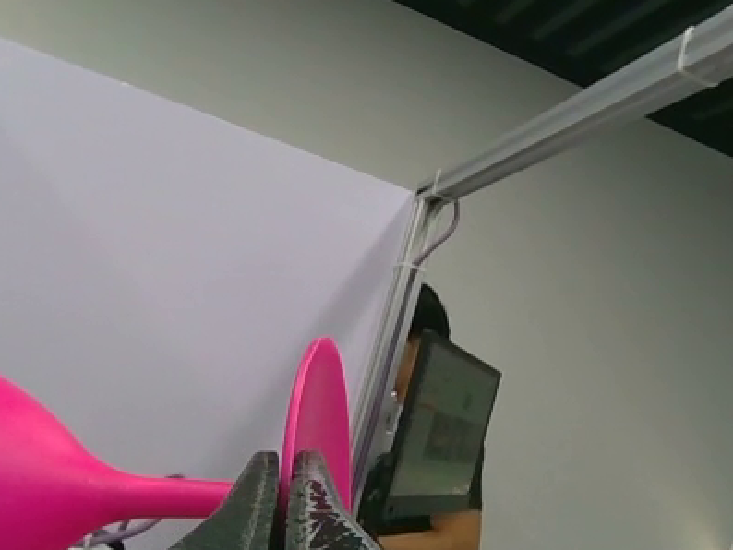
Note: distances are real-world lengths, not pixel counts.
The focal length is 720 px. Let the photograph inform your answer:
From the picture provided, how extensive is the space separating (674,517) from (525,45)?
195.9 cm

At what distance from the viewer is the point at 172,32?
2279 millimetres

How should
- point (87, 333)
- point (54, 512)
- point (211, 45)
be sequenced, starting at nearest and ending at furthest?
point (54, 512), point (87, 333), point (211, 45)

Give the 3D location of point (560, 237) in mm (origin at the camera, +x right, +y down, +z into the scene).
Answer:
(731, -138, 2787)

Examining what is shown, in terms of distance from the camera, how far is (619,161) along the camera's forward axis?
2.897 metres

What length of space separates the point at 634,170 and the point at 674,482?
1274 mm

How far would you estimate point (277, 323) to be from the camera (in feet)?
2.930

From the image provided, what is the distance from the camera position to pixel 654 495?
289.5cm

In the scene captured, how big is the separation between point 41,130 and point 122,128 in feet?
0.295

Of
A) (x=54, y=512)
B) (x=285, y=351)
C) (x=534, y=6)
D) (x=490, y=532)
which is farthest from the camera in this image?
(x=490, y=532)

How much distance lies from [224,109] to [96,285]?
158.7cm

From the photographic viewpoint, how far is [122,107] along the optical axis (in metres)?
0.846

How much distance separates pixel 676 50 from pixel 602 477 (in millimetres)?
2589

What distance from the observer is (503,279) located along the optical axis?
2701 millimetres

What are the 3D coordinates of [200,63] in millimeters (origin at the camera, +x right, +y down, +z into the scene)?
(-525, -661, 2301)

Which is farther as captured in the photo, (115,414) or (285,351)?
(285,351)

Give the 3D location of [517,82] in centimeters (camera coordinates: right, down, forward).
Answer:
(54.5, -69.3, 270.8)

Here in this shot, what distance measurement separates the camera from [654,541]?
2.886 meters

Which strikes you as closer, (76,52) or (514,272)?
(76,52)

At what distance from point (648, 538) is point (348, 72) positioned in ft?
7.081

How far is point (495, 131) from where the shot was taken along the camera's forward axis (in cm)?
265.8

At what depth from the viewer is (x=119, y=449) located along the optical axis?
0.822 m

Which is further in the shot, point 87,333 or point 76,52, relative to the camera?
point 76,52
